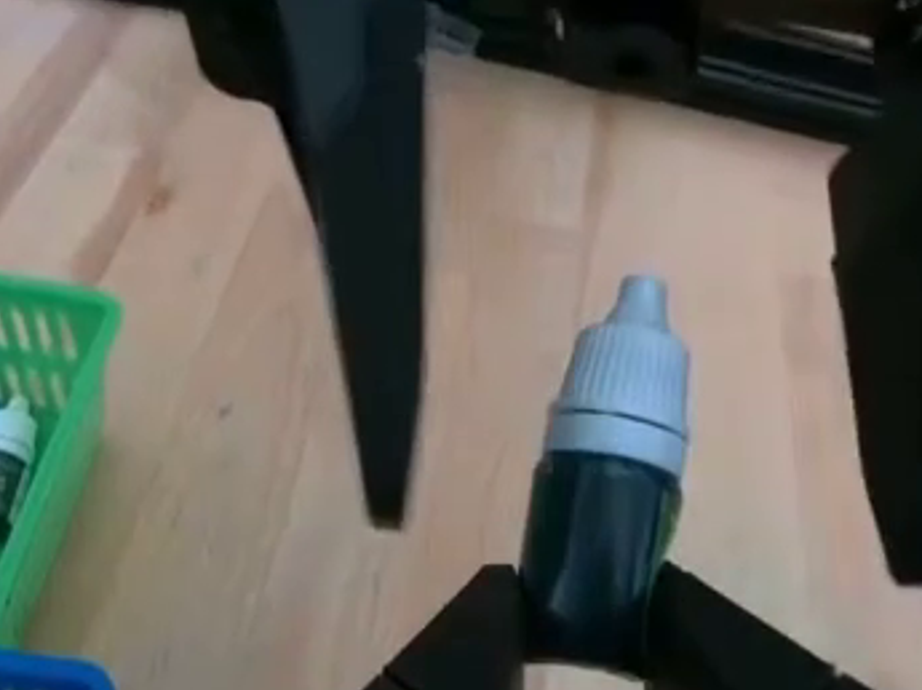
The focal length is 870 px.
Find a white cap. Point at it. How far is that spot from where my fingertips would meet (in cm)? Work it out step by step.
Where the fingertips would meet: at (578, 599), depth ≈ 10.9 cm
White cap: at (616, 418), depth ≈ 9.9 cm
Forward = object depth - fingertip depth = 9.9 - 10.9 = -1.0 cm
Right of the fingertips ≈ 0.3 cm
Down from the fingertips ≈ -2.2 cm
Straight-line distance = √(forward² + right² + down²) = √((-1.0)² + 0.3² + (-2.2)²) = 2.4 cm
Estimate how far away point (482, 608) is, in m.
0.091
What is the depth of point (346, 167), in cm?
7.9
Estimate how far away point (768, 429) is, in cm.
34.6
